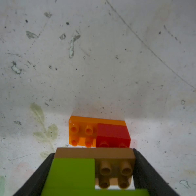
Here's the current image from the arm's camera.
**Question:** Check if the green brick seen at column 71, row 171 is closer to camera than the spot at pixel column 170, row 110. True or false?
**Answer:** True.

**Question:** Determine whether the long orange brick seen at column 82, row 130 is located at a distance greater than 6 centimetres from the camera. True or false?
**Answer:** True.

